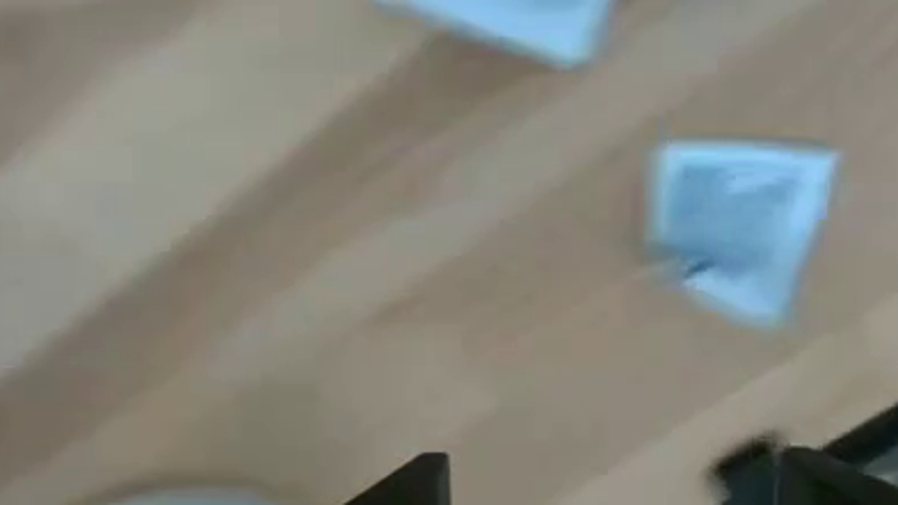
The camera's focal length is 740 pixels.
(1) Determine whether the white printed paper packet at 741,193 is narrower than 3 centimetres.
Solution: No
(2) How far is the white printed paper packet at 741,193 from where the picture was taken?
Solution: 7.8 inches
